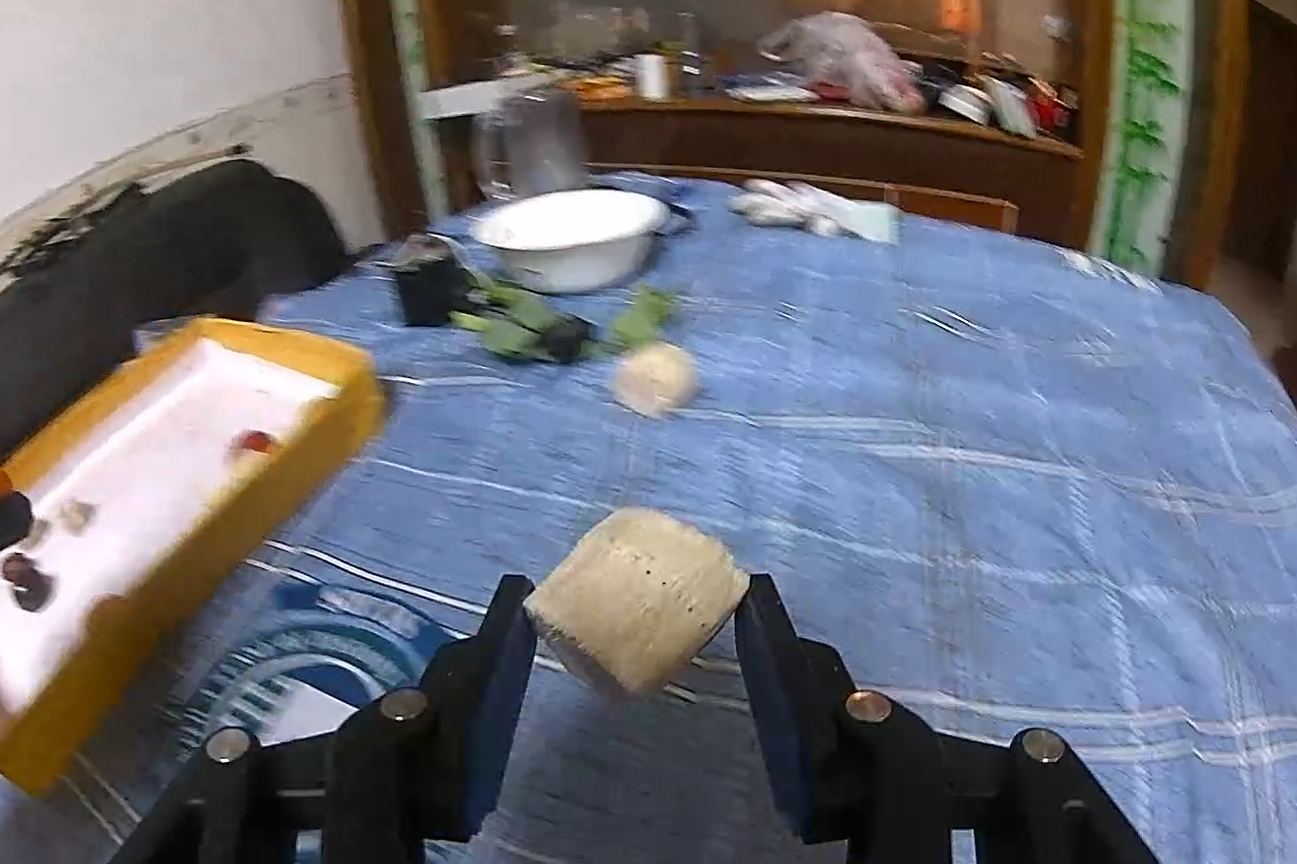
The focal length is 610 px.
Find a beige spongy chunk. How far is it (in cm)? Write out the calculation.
Location: (647, 588)
Opposite edges: (577, 543), (696, 654)
Size in the image = sqrt((696 - 577)^2 + (654 - 543)^2) = 163 px
Physical size ≈ 3.0 cm
Distance = focal length * physical size / size in the image = 610 * 3.0 / 163 = 11.2 cm
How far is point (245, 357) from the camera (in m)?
0.391
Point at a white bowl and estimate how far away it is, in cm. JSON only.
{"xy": [560, 251], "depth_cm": 41.4}
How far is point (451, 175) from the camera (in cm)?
118.6
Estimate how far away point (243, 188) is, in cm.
98.2
